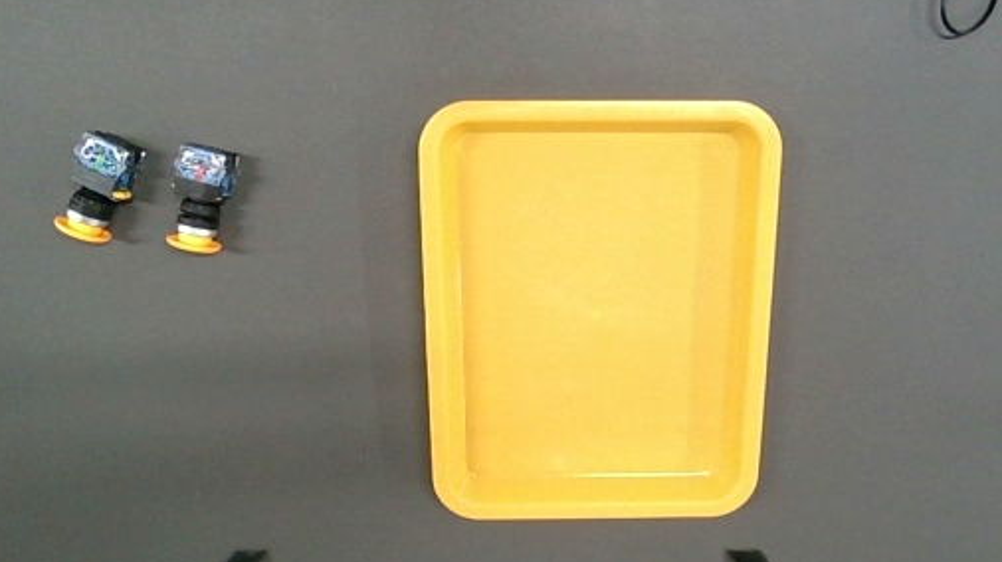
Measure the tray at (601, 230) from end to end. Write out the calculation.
Actual size ≈ 33.0 cm
Edge pixels: (601, 101), (601, 515)
Apparent size = 515 - 101 = 414 px
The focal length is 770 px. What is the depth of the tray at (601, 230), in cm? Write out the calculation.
Depth = focal length · actual size / apparent size = 770 · 33.0 / 414 = 61.4 cm
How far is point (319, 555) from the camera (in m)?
0.673
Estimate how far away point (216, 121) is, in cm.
58.1
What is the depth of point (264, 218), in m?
0.599
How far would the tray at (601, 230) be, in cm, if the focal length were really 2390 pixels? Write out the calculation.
Depth = focal length · actual size / apparent size = 2390 · 33.0 / 414 = 190.5 cm
